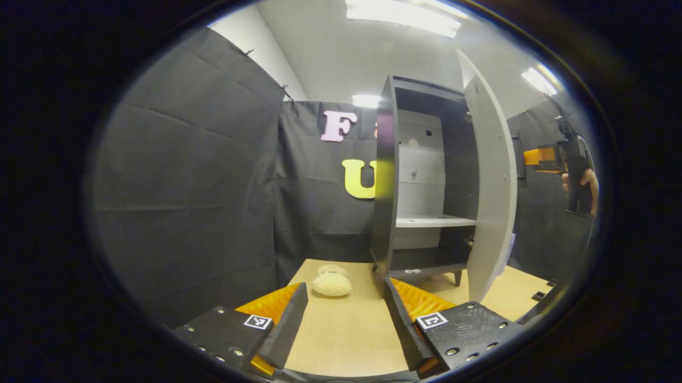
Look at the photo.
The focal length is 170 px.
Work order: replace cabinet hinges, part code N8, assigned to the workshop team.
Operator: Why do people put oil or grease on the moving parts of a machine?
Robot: It reduces friction and wear so the parts move smoothly.
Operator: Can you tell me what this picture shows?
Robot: A two-jawed gripper with orange parts points at a wooden surface holding a pale, fluffy-looking object and a dark cabinet with its door open, in front of black curtains with colourful letters.
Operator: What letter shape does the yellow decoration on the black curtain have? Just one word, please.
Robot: U
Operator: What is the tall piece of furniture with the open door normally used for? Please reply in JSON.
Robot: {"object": "cabinet", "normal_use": "storing things on shelves behind a door"}
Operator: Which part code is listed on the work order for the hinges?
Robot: Part code N8
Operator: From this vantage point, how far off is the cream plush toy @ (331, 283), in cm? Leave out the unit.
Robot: 56.3
